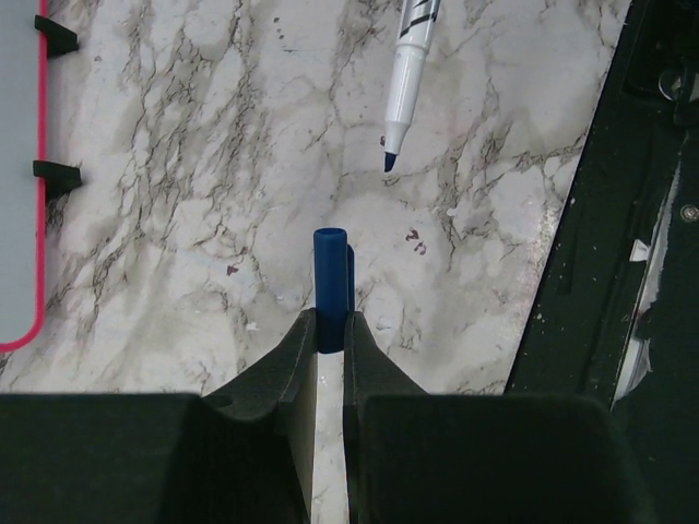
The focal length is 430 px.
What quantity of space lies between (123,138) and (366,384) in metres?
0.362

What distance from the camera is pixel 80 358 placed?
31.6cm

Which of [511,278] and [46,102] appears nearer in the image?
[511,278]

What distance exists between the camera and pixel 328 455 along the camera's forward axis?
0.280 m

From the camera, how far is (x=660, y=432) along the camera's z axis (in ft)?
0.848

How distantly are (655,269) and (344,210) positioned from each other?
0.216 meters

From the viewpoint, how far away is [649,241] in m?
0.289

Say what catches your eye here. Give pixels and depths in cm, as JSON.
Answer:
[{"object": "blue marker cap", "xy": [331, 281], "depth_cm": 13.7}]

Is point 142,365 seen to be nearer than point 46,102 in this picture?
Yes

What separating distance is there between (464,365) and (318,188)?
0.546 ft

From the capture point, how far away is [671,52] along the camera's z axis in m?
0.317

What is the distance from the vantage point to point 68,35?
375 mm

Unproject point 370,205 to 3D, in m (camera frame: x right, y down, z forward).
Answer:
(0.013, -0.046, 0.319)

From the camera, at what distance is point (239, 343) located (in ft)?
1.001

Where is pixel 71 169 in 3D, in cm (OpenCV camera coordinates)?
(-22.5, -7.8, 33.9)

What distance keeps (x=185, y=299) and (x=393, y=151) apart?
9.63 inches

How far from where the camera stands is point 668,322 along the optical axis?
0.896 feet
